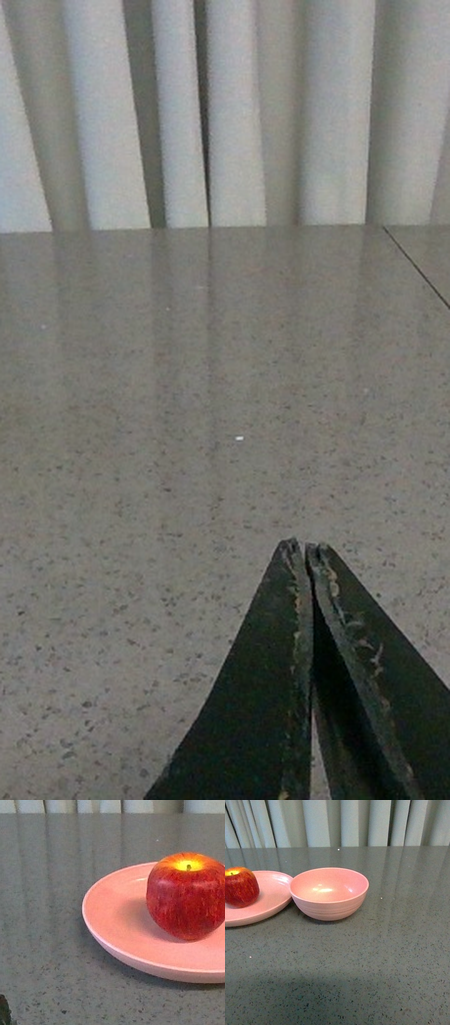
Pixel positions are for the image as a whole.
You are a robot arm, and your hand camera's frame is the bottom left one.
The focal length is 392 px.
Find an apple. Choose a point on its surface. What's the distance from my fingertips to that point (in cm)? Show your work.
Where the fingertips would meet: at (165, 1000), depth ≈ 10.2 cm
Apple: at (188, 895), depth ≈ 29.8 cm
Ahead = object depth − fingertip depth = 29.8 − 10.2 = 19.6 cm
Right of the fingertips ≈ 3.5 cm
Down from the fingertips ≈ -3.9 cm
Total distance = √(ahead² + right² + down²) = √(19.6² + 3.5² + (-3.9)²) = 20.3 cm
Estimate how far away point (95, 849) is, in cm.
54.7
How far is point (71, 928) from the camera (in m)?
0.360
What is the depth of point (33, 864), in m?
0.497
